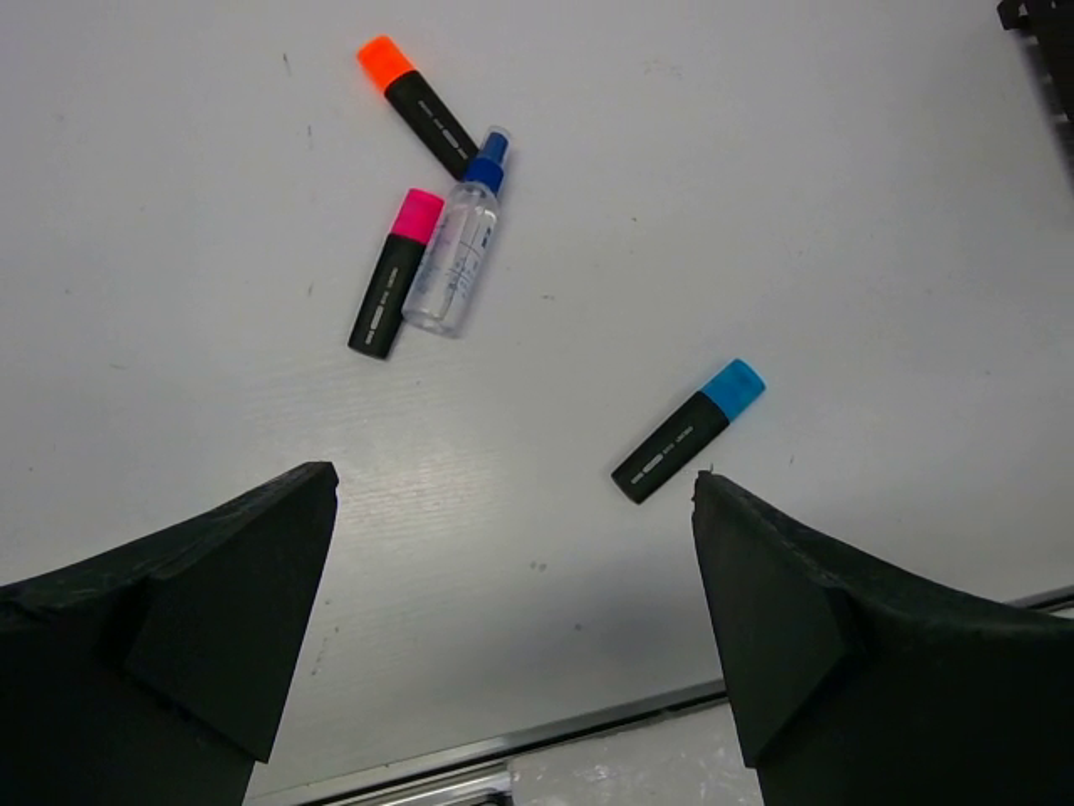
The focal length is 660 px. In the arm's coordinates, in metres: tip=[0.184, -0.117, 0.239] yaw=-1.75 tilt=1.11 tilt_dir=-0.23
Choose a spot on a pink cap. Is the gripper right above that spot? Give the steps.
Pink cap: at (420, 214)
Going straight down, the gripper lands at: (489, 528)
Offset right in the image ≈ -0.045 m
Offset up in the image ≈ 0.181 m
Image right, in the arm's axes = (cos(yaw), sin(yaw)) = (cos(-1.75), sin(-1.75)) = (-0.178, -0.984)
Image up, in the arm's axes = (-sin(yaw), cos(yaw)) = (0.984, -0.178)
Move = offset right × image right + offset up × image up = -0.045 × (-0.178, -0.984) + 0.181 × (0.984, -0.178) = (0.186, 0.012) m
Target = tip + move = (0.184, -0.117) + (0.186, 0.012) = (0.370, -0.105) m
Length of the move = √(0.186² + 0.012²) = 0.186 m
Lined up (within 0.02 m)? 0.186 ≥ 0.02, so no
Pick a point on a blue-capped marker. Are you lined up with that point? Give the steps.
Blue-capped marker: at (714, 407)
Going straight down, the gripper lands at: (489, 528)
Offset right in the image ≈ 0.128 m
Offset up in the image ≈ 0.070 m
Image right, in the arm's axes = (cos(yaw), sin(yaw)) = (cos(-1.75), sin(-1.75)) = (-0.178, -0.984)
Image up, in the arm's axes = (-sin(yaw), cos(yaw)) = (0.984, -0.178)
Move = offset right × image right + offset up × image up = 0.128 × (-0.178, -0.984) + 0.070 × (0.984, -0.178) = (0.046, -0.138) m
Target = tip + move = (0.184, -0.117) + (0.046, -0.138) = (0.230, -0.255) m
Length of the move = √(0.046² + (-0.138)²) = 0.145 m
Lined up (within 0.02 m)? 0.145 ≥ 0.02, so no
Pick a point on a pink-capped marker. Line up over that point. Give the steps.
Pink-capped marker: at (378, 323)
Going straight down, the gripper lands at: (489, 528)
Offset right in the image ≈ -0.066 m
Offset up in the image ≈ 0.114 m
Image right, in the arm's axes = (cos(yaw), sin(yaw)) = (cos(-1.75), sin(-1.75)) = (-0.178, -0.984)
Image up, in the arm's axes = (-sin(yaw), cos(yaw)) = (0.984, -0.178)
Move = offset right × image right + offset up × image up = -0.066 × (-0.178, -0.984) + 0.114 × (0.984, -0.178) = (0.124, 0.045) m
Target = tip + move = (0.184, -0.117) + (0.124, 0.045) = (0.308, -0.072) m
Length of the move = √(0.124² + 0.045²) = 0.132 m
Lined up before the move (within 0.02 m)? 0.132 ≥ 0.02, so no
